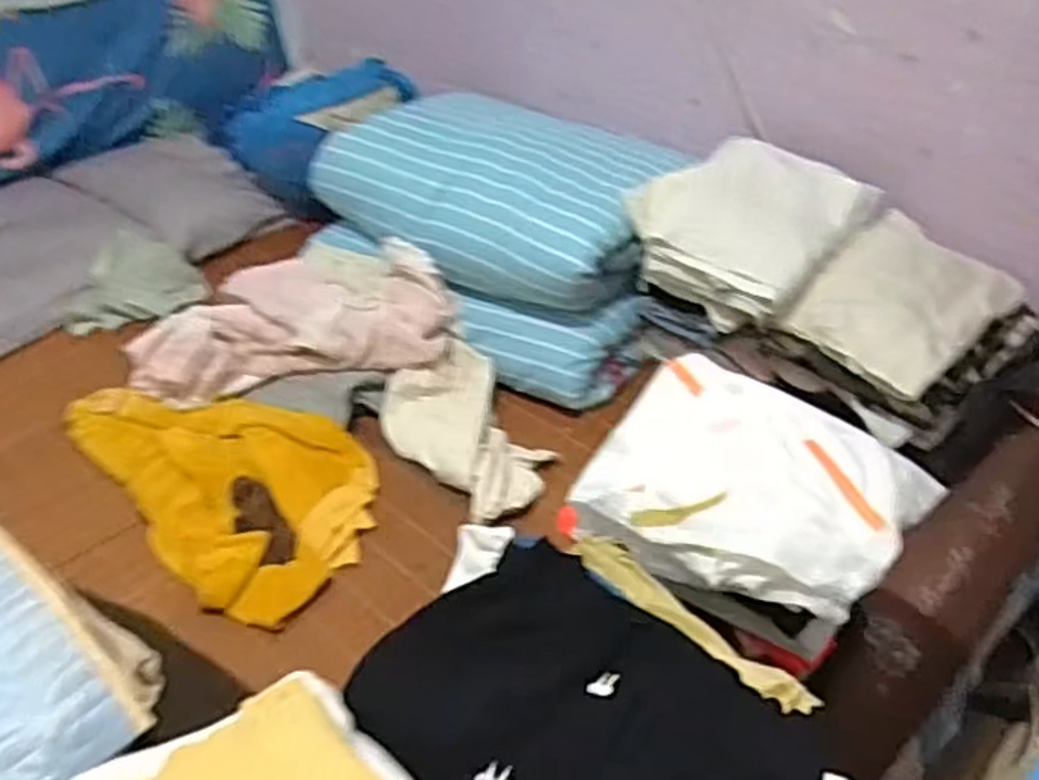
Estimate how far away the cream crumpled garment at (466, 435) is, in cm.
133.7
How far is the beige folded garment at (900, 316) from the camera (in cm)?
126.2
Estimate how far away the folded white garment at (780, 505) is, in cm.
87.3
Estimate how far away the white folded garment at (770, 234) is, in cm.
135.3
